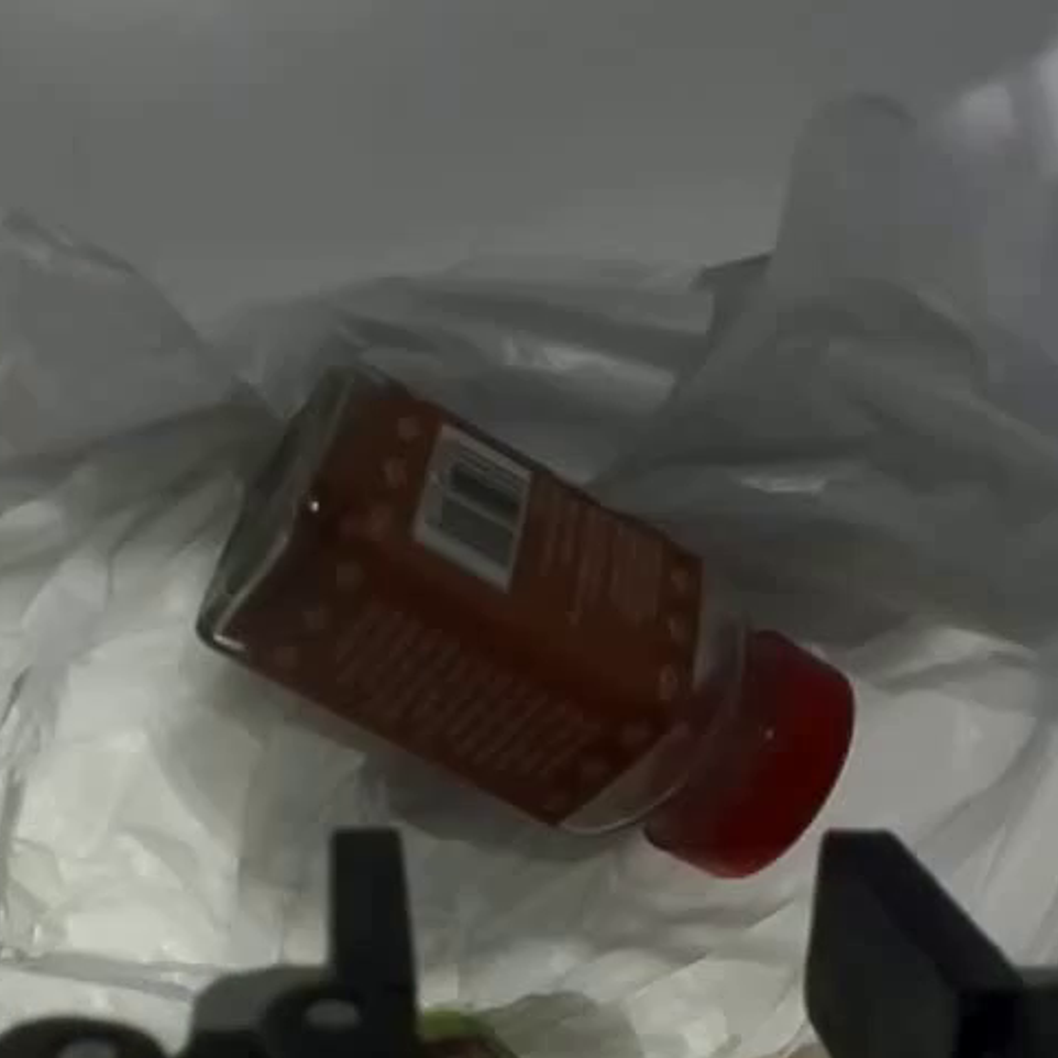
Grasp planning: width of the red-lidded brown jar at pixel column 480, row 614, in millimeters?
48 millimeters
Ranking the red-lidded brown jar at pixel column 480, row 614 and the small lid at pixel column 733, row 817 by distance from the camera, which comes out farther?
the small lid
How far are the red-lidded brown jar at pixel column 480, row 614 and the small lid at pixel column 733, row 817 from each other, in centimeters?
7.2 centimeters
